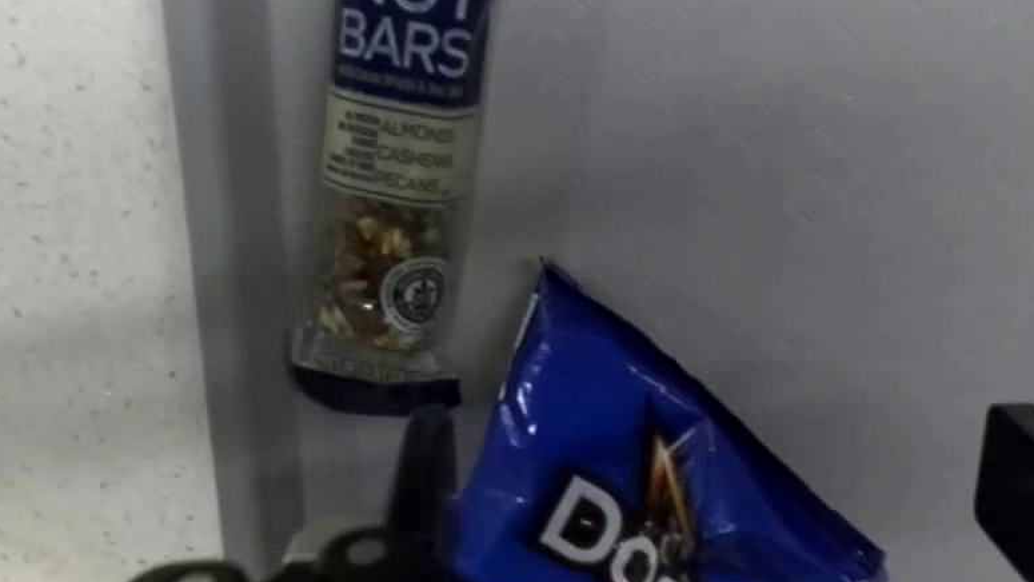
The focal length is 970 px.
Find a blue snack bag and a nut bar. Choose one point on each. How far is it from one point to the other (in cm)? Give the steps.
Blue snack bag: pixel (653, 458), depth ≈ 23.3 cm
Nut bar: pixel (403, 135), depth ≈ 22.6 cm
Offset across the image ≈ 9.6 cm
Depth offset = 23.3 - 22.6 = 0.7 cm
Total distance = √(offset across the image² + depth offset²) = √(9.6² + 0.7²) = 9.6 cm
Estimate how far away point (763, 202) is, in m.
0.246
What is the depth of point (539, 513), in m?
0.242
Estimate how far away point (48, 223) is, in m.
0.264
